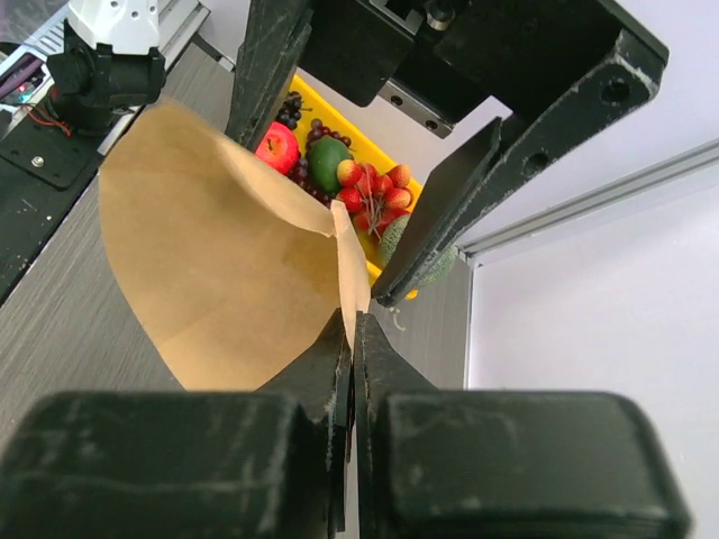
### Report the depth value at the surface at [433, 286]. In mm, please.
892 mm.

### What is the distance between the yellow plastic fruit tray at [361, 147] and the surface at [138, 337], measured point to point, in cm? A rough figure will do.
48 cm.

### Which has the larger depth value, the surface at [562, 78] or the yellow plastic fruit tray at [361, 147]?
The yellow plastic fruit tray at [361, 147].

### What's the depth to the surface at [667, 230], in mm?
741 mm.

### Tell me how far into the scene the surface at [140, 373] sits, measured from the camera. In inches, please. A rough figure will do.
19 in.

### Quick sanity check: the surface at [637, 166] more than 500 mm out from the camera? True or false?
True.

